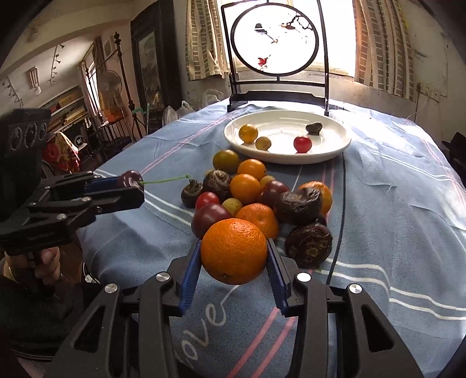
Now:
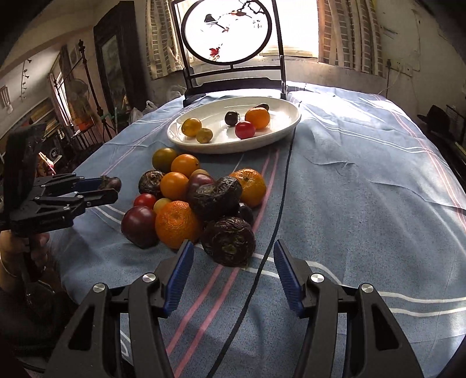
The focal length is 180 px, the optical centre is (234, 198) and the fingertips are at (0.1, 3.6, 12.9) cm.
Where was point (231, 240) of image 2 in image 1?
[316, 244]
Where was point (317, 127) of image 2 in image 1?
[362, 149]
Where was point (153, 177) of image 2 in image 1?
[222, 177]
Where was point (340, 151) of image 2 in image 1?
[385, 174]
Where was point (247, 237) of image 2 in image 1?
[329, 242]
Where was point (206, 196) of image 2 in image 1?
[297, 203]
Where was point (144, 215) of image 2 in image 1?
[221, 213]
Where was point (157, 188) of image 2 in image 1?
[225, 188]
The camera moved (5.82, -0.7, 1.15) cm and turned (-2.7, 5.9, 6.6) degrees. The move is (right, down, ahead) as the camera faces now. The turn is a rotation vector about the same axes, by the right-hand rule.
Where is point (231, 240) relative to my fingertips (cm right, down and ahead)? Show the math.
Match in image 1: (316, 244)
Lens distortion: too large to triangulate
Depth ≈ 12.7 cm
Right of the camera = (x - centre x) × depth / focal length = (231 - 234) × 12.7 / 180 = -0.2 cm
Down from the camera = (y - centre y) × depth / focal length = (240 - 198) × 12.7 / 180 = 3.0 cm
From the fingertips = (right, down, depth) - fingertips = (-0.2, 3.0, 12.7) - (0.1, 3.6, 12.9) = (-0.3, -0.6, -0.2) cm
Between the fingers? yes
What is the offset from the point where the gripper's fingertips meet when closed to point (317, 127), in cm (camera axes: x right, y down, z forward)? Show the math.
Match in image 1: (362, 149)
Lens distortion: too large to triangulate
Depth ≈ 27.7 cm
Right of the camera ≈ 14.7 cm
Down from the camera ≈ -12.6 cm
From the fingertips = (right, down, depth) - fingertips = (14.7, -12.6, 27.7) - (0.1, 3.6, 12.9) = (14.6, -16.2, 14.8) cm
Between the fingers? no
